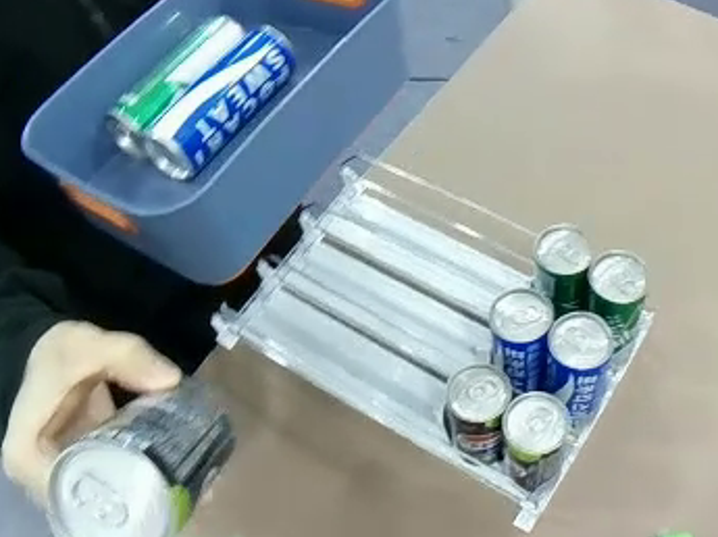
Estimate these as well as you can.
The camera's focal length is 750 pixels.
[request] What would you say the width of the green can at (619, 277) is (m)? Just the number.
[reply] 0.045
